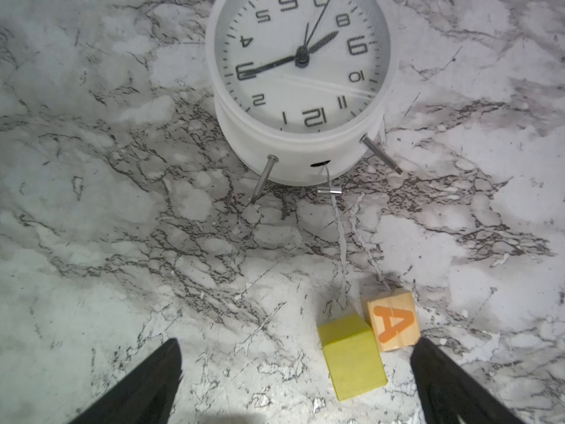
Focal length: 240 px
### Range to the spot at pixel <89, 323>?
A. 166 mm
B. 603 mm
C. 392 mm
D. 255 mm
A. 166 mm

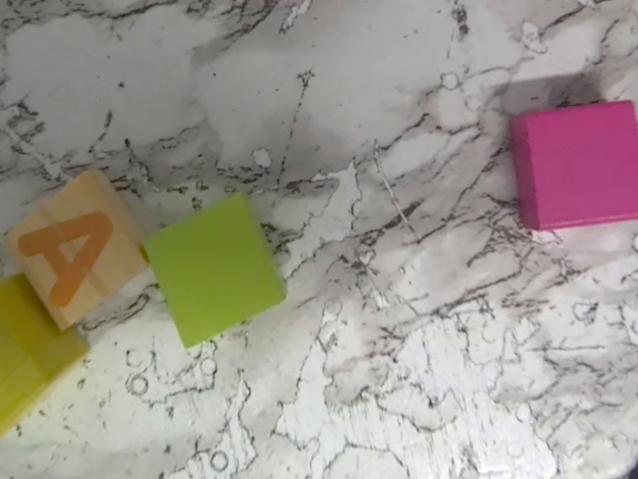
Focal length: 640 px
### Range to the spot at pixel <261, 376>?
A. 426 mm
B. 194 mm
B. 194 mm

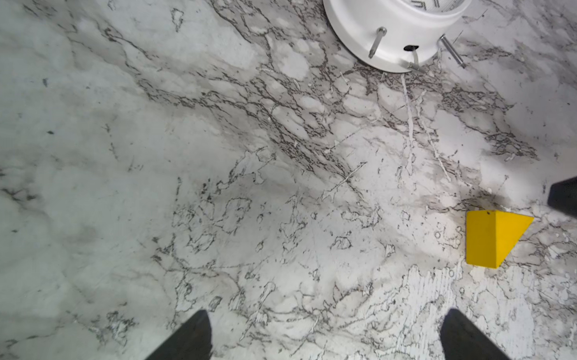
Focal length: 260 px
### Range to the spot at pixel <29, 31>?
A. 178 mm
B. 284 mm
A. 178 mm

